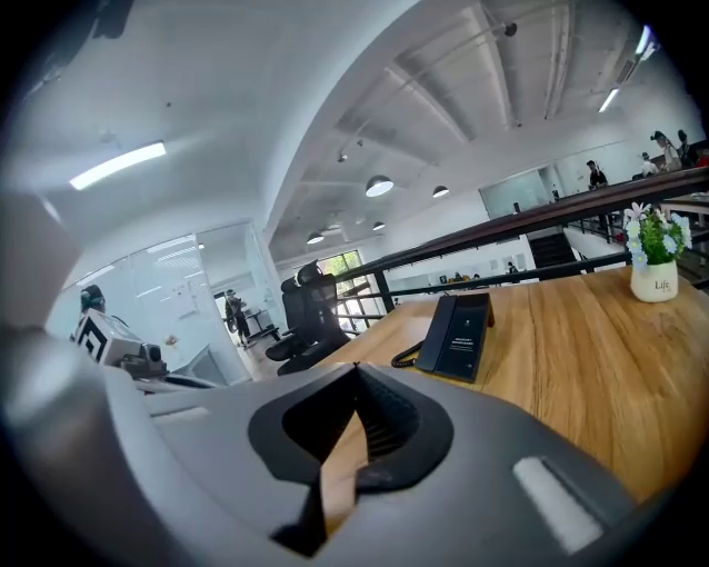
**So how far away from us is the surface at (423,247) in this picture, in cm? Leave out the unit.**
79.8

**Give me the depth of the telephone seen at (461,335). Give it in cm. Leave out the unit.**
29.0

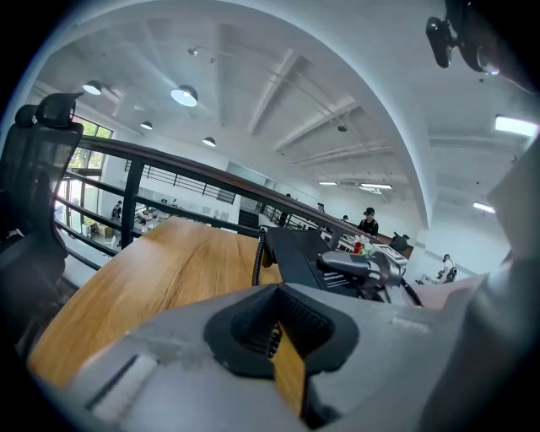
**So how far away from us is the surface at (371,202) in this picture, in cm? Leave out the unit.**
464.8

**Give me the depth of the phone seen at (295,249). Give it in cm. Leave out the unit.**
22.1

